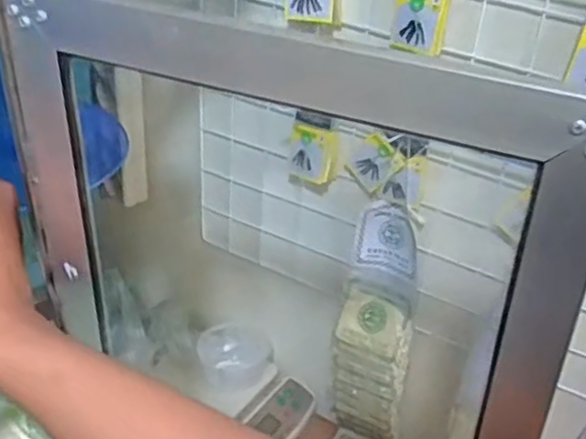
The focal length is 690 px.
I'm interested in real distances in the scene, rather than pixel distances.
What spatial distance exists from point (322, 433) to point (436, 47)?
0.581m

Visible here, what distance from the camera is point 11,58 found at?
36.1cm

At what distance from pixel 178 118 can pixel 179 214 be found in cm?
14.0

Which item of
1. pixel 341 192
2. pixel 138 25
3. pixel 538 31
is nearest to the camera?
pixel 138 25

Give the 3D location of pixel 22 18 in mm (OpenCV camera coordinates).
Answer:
(-127, -95, 345)

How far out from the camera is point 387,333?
0.824m

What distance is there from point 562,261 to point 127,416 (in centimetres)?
21.7

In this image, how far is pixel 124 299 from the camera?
90.1 centimetres

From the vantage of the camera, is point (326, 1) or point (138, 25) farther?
point (326, 1)

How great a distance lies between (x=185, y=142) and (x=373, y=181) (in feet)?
0.899

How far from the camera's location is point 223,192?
36.02 inches

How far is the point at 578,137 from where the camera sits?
9.82 inches

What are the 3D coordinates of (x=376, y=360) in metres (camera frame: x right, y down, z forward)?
(0.103, 0.174, 0.841)

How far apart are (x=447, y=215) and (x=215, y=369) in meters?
0.382

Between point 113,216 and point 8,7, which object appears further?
point 113,216

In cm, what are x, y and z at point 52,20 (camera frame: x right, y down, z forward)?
(-11.2, -9.3, 34.0)

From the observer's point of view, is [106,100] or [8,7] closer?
[8,7]

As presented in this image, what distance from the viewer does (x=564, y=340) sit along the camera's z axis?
0.296m

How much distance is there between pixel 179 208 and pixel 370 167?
31.9 centimetres

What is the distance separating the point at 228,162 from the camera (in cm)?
88.8

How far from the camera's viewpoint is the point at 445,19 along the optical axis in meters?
0.655

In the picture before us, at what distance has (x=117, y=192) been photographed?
0.959 m

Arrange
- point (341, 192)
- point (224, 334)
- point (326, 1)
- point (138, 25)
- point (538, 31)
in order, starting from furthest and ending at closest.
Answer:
point (224, 334) > point (341, 192) > point (326, 1) > point (538, 31) > point (138, 25)
